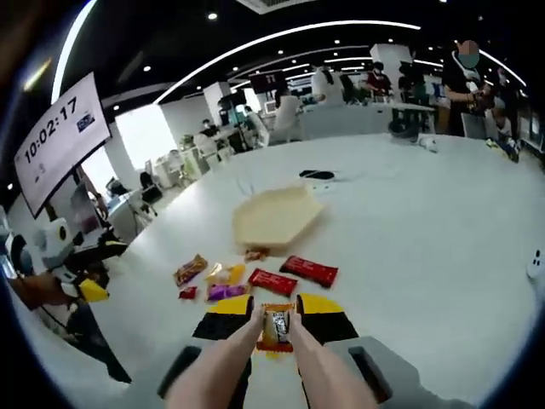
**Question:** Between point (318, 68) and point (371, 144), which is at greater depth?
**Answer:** That's point (318, 68).

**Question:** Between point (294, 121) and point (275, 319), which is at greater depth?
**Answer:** That's point (294, 121).

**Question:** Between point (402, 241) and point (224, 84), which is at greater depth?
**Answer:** That's point (224, 84).

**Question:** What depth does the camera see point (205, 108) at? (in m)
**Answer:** Maybe 5.81 m.

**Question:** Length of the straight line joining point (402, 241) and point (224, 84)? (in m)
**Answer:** approx 7.22 m

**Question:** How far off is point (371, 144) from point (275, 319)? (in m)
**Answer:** I'd say 0.82 m.

